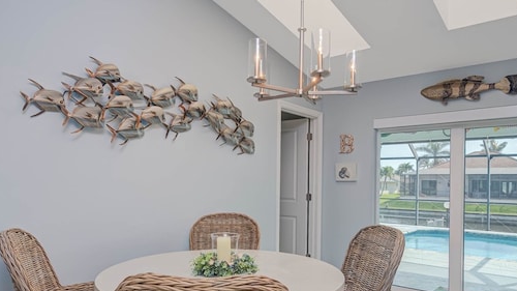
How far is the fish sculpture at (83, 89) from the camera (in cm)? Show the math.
Edge pixels: (63, 84), (104, 91)
Physical size: about 25.1 cm
Size in the image = sqrt((104 - 63)^2 + (91 - 84)^2) = 42 px
Focal length: about 350 px
Depth = focal length * physical size / size in the image = 350 * 25.1 / 42 = 209.2 cm
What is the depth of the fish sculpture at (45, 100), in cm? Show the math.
Edge pixels: (20, 94), (65, 94)
Physical size: about 25.6 cm
Size in the image = 65 - 20 = 45 px
Depth = focal length * physical size / size in the image = 350 * 25.6 / 45 = 199.1 cm
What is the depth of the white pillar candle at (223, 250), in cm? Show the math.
Edge pixels: (225, 234), (225, 262)
Physical size: about 13.1 cm
Size in the image = 262 - 234 = 28 px
Depth = focal length * physical size / size in the image = 350 * 13.1 / 28 = 163.8 cm
